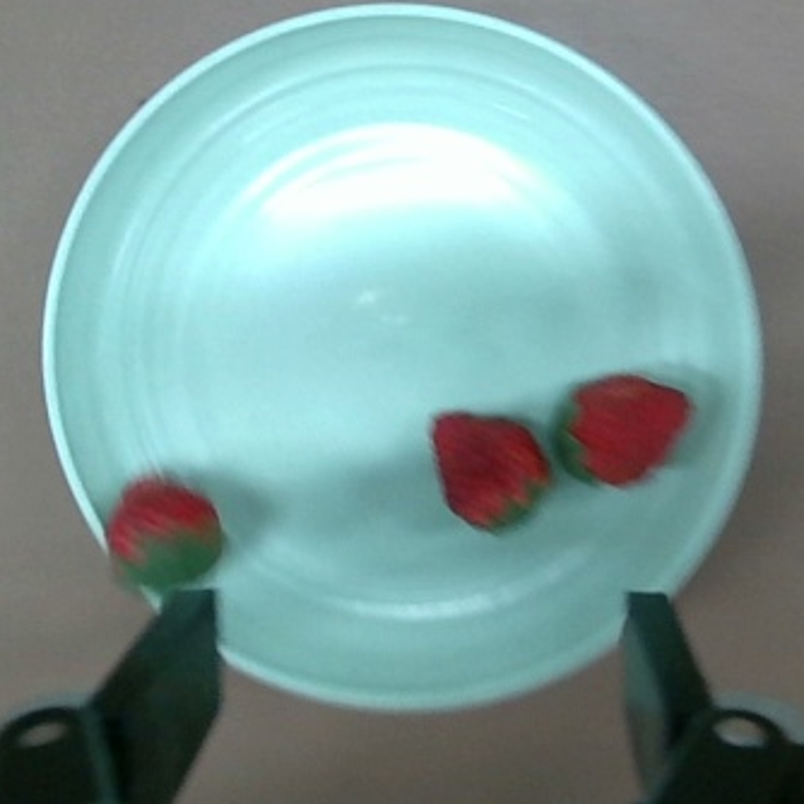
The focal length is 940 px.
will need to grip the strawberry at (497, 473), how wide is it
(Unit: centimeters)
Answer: 2.9 centimeters.
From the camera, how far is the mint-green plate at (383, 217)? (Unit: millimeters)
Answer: 271 millimeters.
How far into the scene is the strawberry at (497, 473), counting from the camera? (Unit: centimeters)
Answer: 25.9 centimeters.
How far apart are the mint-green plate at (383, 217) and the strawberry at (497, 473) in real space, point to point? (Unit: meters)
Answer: 0.080 meters.
